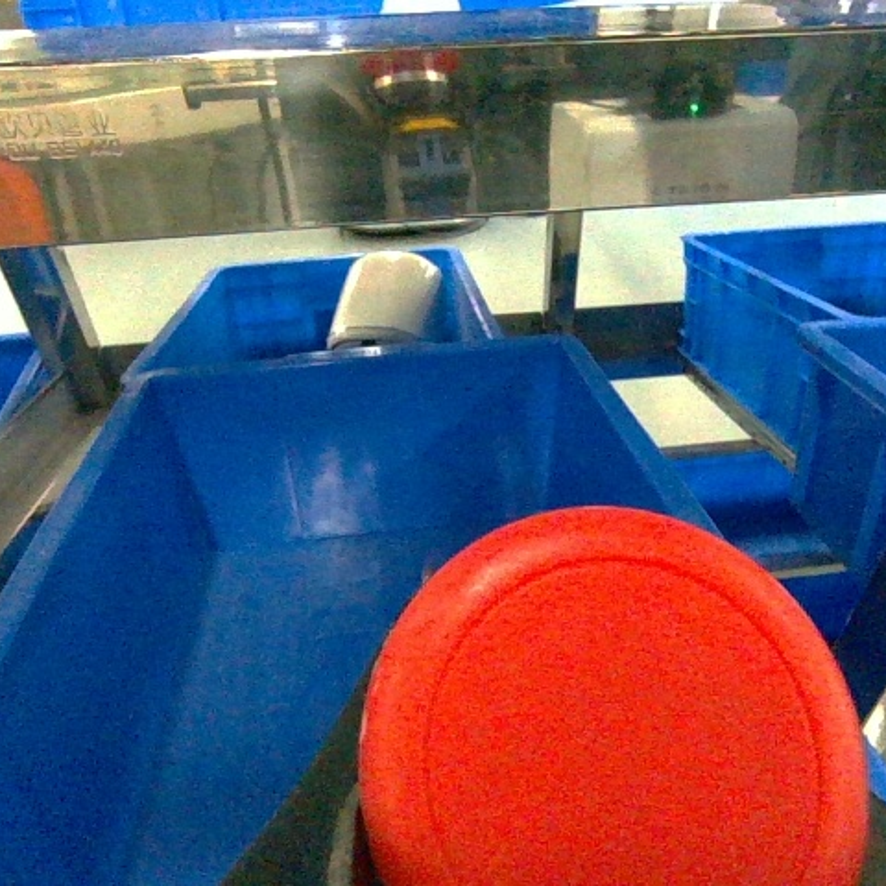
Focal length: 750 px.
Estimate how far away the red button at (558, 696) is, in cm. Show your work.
Physical span: about 4.1 cm
Opposite edges: (368, 696), (848, 696)
Span in the image = 848 - 368 = 480 px
Distance from the camera = focal length * physical span / span in the image = 750 * 4.1 / 480 = 6.4 cm
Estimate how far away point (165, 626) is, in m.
0.532
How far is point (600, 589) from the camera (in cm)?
6.3
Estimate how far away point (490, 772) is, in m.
0.061
